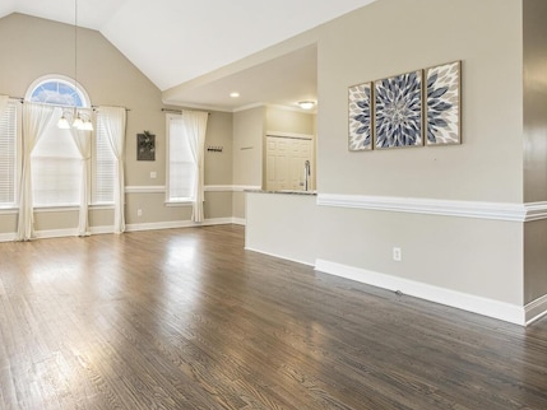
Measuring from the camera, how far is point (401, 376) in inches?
90.9

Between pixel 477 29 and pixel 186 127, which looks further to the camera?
pixel 186 127

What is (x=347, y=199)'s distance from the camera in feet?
14.1

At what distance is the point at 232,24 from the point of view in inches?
203

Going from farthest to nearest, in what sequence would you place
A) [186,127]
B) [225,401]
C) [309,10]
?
1. [186,127]
2. [309,10]
3. [225,401]

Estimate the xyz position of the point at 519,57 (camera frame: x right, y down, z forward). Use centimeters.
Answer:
(183, -112, 312)

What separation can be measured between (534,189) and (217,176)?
6475 millimetres

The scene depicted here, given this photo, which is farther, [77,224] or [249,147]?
[249,147]

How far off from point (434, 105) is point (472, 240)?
1.20 metres

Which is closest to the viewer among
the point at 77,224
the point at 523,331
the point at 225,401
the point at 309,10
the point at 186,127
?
the point at 225,401

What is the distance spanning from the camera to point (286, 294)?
372cm

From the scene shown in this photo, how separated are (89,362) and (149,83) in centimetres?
664

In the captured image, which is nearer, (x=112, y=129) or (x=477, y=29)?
(x=477, y=29)

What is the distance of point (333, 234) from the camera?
4.50m

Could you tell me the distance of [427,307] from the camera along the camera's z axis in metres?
3.53

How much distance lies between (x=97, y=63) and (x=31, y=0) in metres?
1.55

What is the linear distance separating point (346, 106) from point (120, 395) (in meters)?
3.47

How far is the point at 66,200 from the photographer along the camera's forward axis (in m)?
6.72

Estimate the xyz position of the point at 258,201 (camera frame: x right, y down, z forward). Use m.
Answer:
(-0.25, -0.06, 5.69)

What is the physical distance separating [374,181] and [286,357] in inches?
87.4

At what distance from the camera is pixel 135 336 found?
8.59 ft

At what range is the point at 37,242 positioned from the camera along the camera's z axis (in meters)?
6.06

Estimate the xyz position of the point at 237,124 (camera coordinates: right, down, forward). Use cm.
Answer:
(-87, -192, 893)
